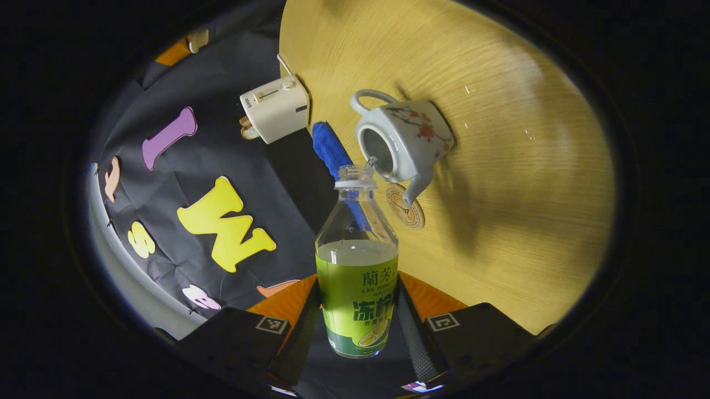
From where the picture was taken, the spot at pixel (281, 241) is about 0.576 m away.
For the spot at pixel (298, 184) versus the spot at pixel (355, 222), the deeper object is the spot at pixel (298, 184).
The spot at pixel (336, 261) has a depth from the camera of 0.094 m.
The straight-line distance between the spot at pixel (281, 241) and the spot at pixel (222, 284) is 0.409 m.
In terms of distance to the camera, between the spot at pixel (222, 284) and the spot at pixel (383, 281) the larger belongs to the spot at pixel (222, 284).
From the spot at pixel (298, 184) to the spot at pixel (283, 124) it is 0.232 m.
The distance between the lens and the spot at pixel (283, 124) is 0.400 m.
